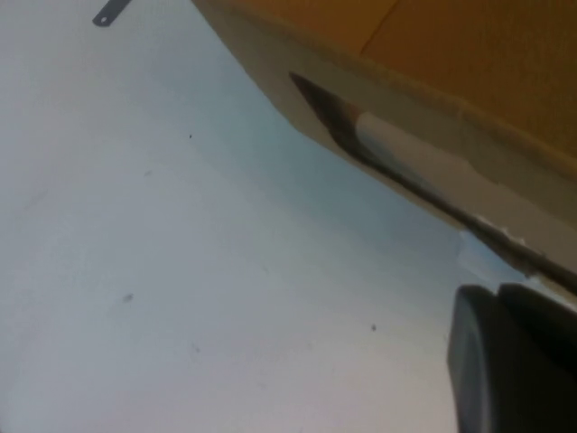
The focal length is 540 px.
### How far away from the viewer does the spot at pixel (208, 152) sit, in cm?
It's 48.7 centimetres away.

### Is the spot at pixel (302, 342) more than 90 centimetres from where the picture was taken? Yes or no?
No

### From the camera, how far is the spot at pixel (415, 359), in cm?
Around 35.8 centimetres.

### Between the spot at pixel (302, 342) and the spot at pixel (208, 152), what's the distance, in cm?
I'd say 19.7 centimetres.

